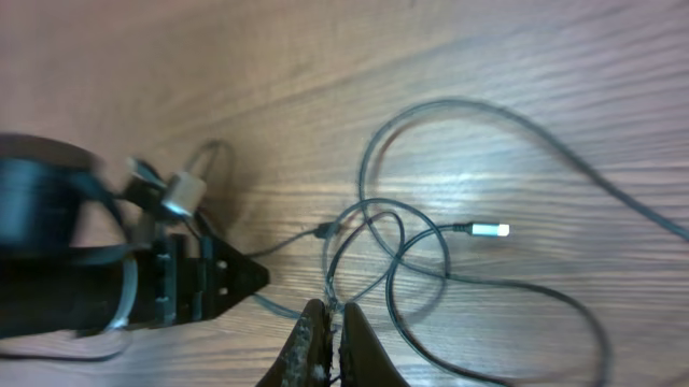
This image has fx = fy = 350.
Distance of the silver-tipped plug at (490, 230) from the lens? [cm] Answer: approximately 29.3cm
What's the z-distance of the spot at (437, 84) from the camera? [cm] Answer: approximately 30.9cm
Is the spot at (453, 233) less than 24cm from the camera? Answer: no
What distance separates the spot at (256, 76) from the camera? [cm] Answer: approximately 37.6cm
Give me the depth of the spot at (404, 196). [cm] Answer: approximately 32.0cm
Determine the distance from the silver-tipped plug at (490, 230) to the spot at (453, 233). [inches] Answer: approximately 1.2in
